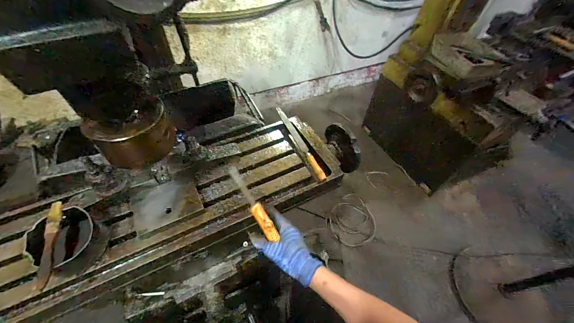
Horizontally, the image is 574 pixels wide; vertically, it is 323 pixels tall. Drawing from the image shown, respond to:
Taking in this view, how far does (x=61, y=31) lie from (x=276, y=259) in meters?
0.412

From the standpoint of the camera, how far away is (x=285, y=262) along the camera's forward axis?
42.7 cm

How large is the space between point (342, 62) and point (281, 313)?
1.929 m

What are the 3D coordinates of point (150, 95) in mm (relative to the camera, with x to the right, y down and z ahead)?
(-216, -105, 386)

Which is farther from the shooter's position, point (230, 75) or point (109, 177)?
point (230, 75)

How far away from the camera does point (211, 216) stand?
1.697ft

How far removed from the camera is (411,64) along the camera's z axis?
1.224m

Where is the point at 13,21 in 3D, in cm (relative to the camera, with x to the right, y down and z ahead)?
(-25.8, -13.3, 23.0)

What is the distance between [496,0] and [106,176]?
5.139ft

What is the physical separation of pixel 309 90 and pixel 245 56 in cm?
68.4

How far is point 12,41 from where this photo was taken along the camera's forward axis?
0.774ft

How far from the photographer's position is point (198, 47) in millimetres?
1517

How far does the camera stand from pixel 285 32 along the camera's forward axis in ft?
5.501

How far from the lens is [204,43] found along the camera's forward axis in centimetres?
151.5

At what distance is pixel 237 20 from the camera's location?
1.496 metres

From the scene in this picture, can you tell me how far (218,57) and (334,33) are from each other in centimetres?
85.9

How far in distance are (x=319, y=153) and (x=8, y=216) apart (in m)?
0.710

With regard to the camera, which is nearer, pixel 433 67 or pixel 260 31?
pixel 433 67

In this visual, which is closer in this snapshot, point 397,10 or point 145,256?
point 145,256

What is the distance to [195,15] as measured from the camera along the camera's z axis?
1.370 meters

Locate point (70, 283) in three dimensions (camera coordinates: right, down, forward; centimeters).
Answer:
(-38.7, 21.7, 43.5)

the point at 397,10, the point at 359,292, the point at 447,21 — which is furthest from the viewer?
the point at 397,10

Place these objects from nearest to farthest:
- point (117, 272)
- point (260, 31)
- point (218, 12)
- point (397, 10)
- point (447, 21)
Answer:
point (117, 272), point (447, 21), point (218, 12), point (260, 31), point (397, 10)
